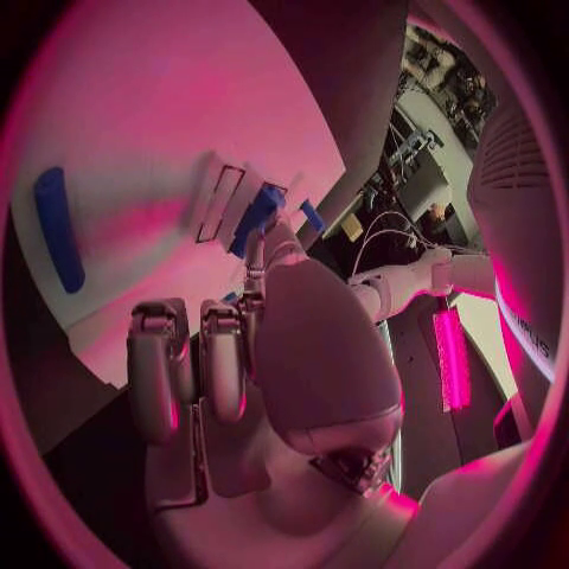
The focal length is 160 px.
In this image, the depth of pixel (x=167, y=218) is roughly 0.087 m.
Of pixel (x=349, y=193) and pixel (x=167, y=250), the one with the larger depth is pixel (x=349, y=193).
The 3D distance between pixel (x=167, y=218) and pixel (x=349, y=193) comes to 0.525 m.
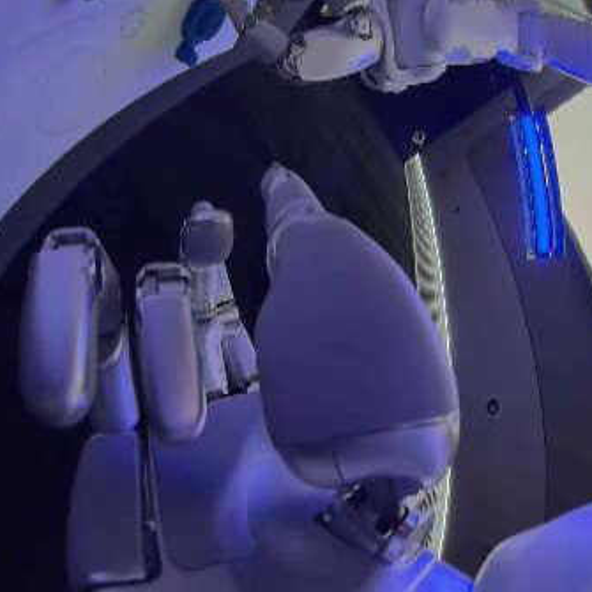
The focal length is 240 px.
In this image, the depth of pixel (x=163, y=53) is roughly 0.167 m.
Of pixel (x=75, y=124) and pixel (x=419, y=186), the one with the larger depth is pixel (x=419, y=186).
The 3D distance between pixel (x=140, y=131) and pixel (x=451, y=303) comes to 2.438 m.
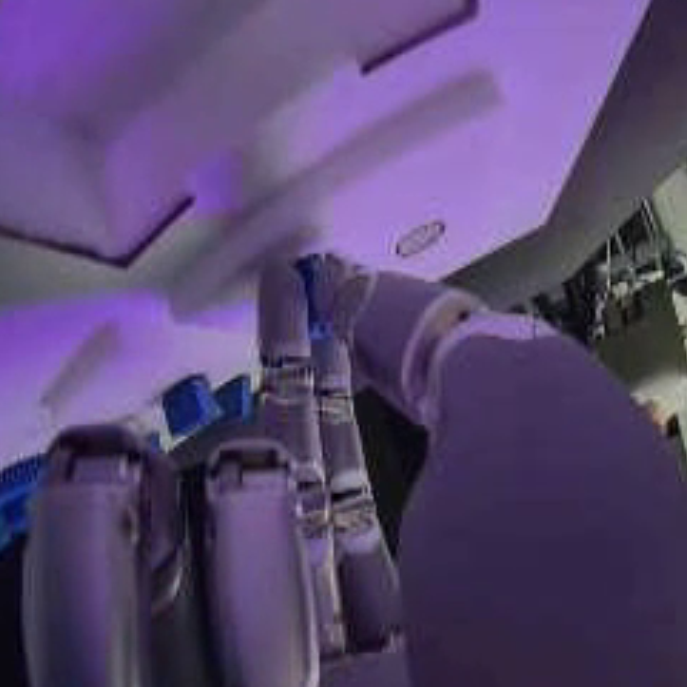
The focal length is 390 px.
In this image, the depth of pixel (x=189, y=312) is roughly 0.132 m.
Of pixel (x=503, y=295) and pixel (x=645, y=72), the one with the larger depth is pixel (x=503, y=295).
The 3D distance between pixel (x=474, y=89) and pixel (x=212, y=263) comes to 0.084 m.
